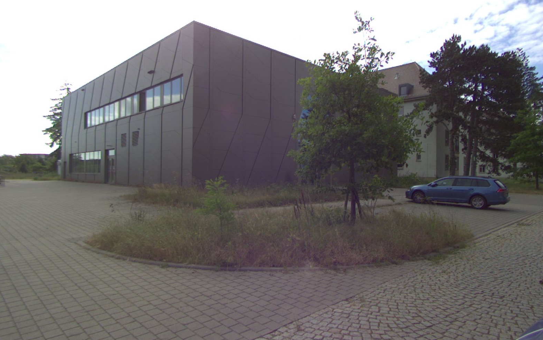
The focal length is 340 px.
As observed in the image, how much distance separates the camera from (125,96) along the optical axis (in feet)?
90.7

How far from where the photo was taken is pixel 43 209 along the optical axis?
11710 mm

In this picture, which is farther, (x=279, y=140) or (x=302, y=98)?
(x=279, y=140)

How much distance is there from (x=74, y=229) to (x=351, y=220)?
6993 millimetres

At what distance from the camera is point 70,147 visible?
1506 inches

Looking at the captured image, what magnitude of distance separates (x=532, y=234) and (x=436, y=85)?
40919mm

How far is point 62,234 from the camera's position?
292 inches

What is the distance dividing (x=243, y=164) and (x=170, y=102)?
244 inches

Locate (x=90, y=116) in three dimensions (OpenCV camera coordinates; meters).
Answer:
(-18.45, -5.26, 33.98)

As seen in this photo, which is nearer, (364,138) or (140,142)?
(364,138)

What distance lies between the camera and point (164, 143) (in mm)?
22842

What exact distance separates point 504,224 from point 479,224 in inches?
36.4

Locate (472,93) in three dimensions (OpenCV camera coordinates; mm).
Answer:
(22347, -8258, 40047)

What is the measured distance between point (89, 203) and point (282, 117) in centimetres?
1573

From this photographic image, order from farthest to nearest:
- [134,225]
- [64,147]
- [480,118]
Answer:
[480,118]
[64,147]
[134,225]

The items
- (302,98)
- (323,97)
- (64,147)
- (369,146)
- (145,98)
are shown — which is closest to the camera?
(369,146)

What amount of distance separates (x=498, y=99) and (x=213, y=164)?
3523 cm

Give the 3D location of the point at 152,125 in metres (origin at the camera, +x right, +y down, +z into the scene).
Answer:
(-8.47, -3.02, 23.98)

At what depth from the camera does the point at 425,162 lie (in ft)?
163

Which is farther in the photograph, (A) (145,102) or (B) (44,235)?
(A) (145,102)

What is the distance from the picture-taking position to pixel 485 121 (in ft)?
149

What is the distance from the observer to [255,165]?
2399cm

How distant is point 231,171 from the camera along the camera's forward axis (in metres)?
22.4
